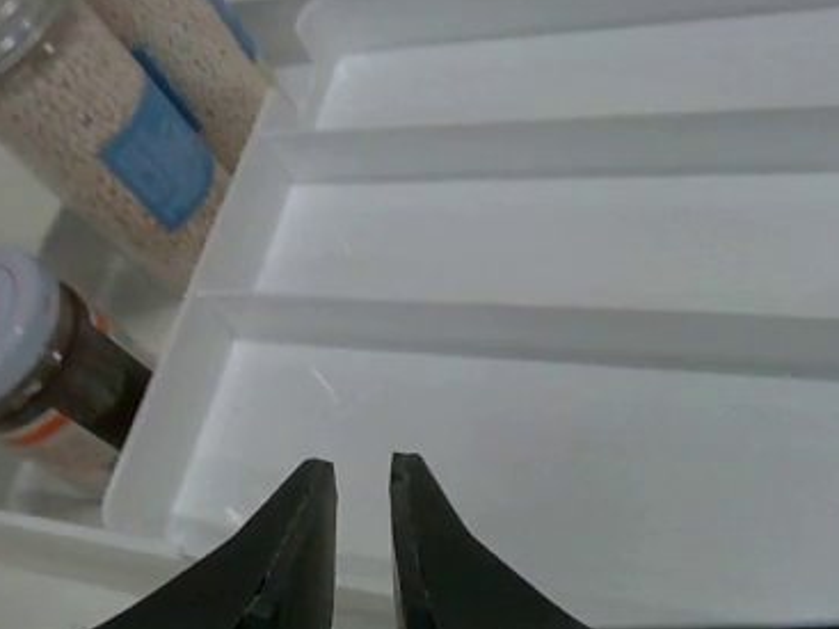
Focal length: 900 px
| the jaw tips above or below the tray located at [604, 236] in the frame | below |
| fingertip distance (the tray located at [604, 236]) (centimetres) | 21.5 |
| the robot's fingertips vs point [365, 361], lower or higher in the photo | lower |
